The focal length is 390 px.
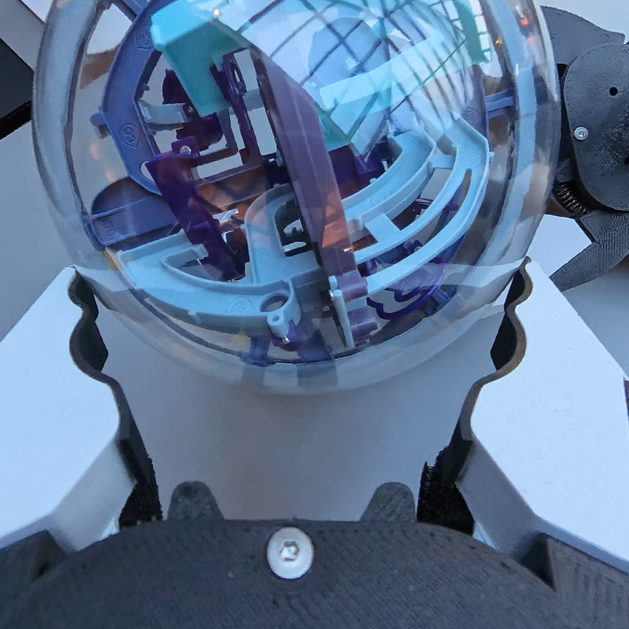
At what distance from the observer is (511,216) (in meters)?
0.101

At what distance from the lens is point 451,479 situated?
0.078m

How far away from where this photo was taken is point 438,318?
109 mm

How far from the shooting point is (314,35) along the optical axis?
0.080 metres

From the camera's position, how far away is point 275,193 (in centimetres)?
9.4

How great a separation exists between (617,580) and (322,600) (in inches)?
1.53

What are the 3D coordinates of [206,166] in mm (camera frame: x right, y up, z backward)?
(-27, 37, -93)

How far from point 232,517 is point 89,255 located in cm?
19.0

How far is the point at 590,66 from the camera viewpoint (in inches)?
6.37

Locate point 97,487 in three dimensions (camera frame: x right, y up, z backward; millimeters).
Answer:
(-36, -28, -66)

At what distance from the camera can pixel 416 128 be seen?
0.298 ft

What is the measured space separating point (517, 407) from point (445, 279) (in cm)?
3.8

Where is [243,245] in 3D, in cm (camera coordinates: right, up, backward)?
(-1.8, 1.9, -9.9)

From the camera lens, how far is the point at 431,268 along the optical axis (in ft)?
0.331

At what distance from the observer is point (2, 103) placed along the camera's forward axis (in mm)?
314
